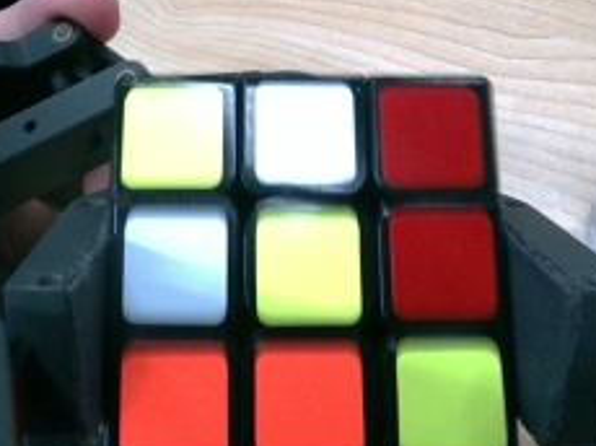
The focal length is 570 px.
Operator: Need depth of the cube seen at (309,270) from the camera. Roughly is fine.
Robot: 3 inches
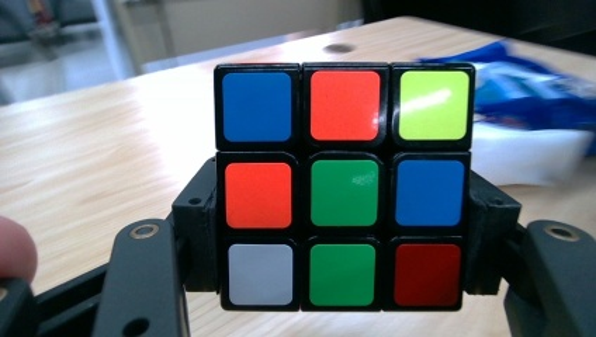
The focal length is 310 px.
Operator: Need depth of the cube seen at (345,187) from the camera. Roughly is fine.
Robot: 3 inches
